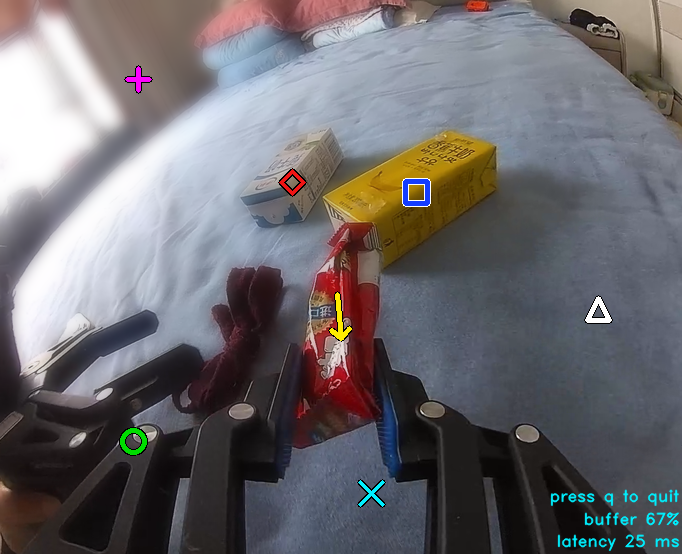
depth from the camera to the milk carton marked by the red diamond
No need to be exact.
Roughly 249 mm.
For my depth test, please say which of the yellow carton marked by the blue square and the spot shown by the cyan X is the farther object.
The yellow carton marked by the blue square.
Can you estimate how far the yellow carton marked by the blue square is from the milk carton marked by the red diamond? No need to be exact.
Roughly 114 mm.
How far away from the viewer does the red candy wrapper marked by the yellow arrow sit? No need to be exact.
Roughly 109 mm.
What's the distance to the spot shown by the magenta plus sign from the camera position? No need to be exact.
Roughly 1560 mm.
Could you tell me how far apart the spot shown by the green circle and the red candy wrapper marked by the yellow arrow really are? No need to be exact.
Roughly 74 mm.
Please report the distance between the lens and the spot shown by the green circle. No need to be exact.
Roughly 59 mm.
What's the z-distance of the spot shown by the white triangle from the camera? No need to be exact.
Roughly 127 mm.
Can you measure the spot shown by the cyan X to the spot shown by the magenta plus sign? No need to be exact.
Roughly 2488 mm.
